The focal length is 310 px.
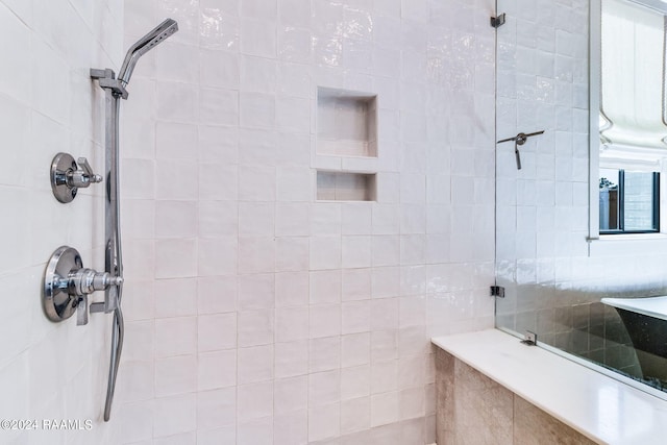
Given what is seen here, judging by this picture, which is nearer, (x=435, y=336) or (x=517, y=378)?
(x=517, y=378)

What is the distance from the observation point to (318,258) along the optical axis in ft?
4.94

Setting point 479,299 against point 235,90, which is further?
point 479,299

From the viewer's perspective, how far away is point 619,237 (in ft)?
5.98

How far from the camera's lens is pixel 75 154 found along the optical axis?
89 centimetres

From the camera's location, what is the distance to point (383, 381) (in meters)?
1.61

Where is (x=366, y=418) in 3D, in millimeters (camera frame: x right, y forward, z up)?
(165, 1576, -984)

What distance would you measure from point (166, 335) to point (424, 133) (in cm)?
156

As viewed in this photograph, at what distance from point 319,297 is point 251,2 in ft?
4.48

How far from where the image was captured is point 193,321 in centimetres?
132

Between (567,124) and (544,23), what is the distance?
24.5 inches

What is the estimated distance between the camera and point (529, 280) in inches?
74.5

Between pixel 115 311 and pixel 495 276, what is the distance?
1.87 meters

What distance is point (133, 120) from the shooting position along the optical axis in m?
1.25

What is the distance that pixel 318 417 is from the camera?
150 cm

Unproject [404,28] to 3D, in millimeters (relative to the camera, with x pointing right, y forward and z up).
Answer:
(373, 1639, 1012)

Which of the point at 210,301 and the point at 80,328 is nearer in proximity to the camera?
the point at 80,328

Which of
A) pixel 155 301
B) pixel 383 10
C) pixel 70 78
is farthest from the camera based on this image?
pixel 383 10

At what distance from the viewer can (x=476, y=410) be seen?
1480 mm

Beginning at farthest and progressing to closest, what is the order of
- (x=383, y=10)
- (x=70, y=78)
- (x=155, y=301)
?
(x=383, y=10) > (x=155, y=301) > (x=70, y=78)

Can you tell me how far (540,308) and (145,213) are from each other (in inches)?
84.1

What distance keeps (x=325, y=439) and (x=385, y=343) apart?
0.53 meters

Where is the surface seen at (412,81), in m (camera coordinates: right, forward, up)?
(0.42, 1.66, 0.74)
